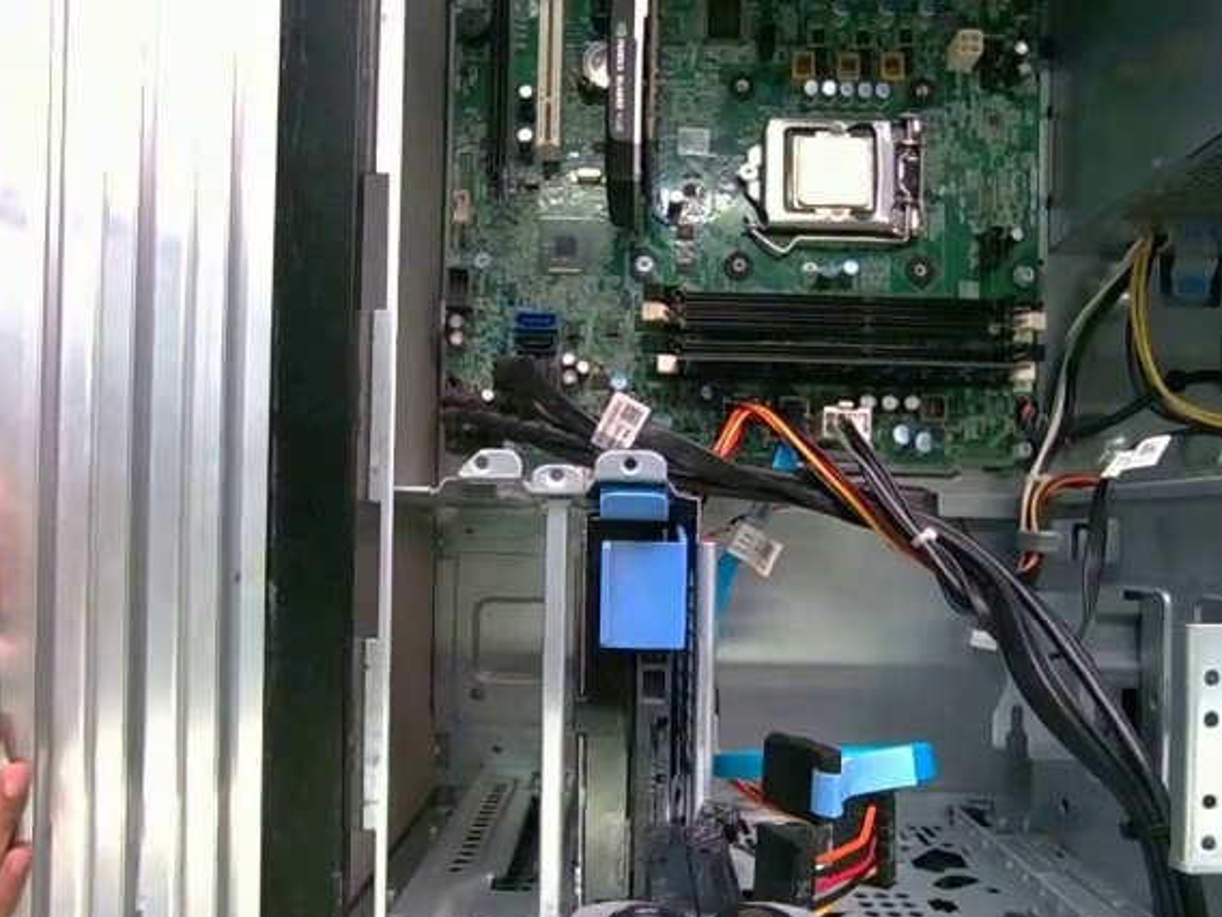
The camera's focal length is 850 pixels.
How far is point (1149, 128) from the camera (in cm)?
29.1
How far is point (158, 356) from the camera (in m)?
0.366
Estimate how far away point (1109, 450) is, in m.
0.356
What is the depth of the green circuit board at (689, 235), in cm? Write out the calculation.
True size ~ 24.4 cm
Edge pixels: (448, 235), (1040, 235)
Size in pixels = 1040 - 448 = 592 px
Distance from the camera = focal length * true size / size in pixels = 850 * 24.4 / 592 = 35.0 cm
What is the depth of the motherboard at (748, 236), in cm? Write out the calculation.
True size ~ 24.4 cm
Edge pixels: (448, 236), (1040, 236)
Size in pixels = 1040 - 448 = 592 px
Distance from the camera = focal length * true size / size in pixels = 850 * 24.4 / 592 = 35.0 cm
